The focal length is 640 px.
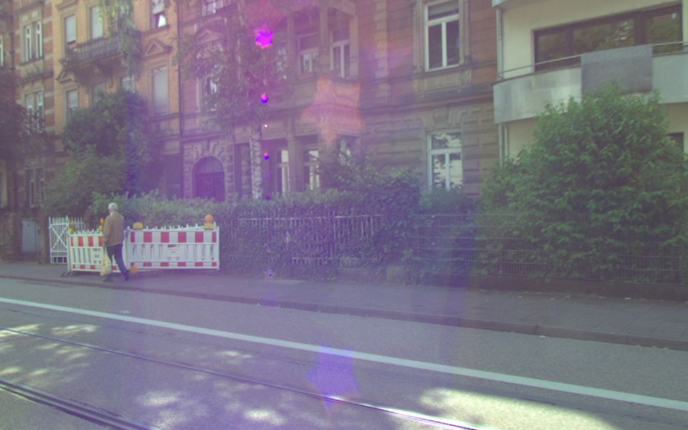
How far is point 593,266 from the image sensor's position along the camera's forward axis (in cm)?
1060

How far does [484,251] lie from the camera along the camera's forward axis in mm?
11885

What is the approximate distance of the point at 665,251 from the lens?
10.1 metres

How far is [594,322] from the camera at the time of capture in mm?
8281

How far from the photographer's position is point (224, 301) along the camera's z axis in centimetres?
1112

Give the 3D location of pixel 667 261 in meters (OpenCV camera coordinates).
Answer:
(4.76, 0.67, 10.20)

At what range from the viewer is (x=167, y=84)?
2489 centimetres

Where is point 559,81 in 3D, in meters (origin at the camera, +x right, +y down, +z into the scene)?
(4.80, -2.94, 15.12)

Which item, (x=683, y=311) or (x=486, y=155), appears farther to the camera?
(x=486, y=155)

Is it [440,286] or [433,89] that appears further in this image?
[433,89]

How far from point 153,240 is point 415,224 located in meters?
6.11

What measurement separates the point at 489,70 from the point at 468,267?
738 centimetres

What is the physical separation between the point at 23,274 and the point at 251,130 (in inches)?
291

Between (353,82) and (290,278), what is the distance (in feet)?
25.2

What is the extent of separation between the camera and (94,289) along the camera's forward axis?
518 inches

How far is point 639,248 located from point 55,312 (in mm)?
8993

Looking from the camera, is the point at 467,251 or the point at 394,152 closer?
the point at 467,251

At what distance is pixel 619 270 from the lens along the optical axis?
10.5m

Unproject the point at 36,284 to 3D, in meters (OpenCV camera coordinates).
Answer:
(-7.23, 1.61, 14.21)

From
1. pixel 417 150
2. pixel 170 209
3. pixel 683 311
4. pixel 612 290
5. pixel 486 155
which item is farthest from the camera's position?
pixel 417 150

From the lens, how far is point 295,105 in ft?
61.4

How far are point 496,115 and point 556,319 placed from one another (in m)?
9.19

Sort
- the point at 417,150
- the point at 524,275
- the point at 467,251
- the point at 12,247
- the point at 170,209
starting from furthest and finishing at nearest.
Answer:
1. the point at 12,247
2. the point at 417,150
3. the point at 170,209
4. the point at 467,251
5. the point at 524,275
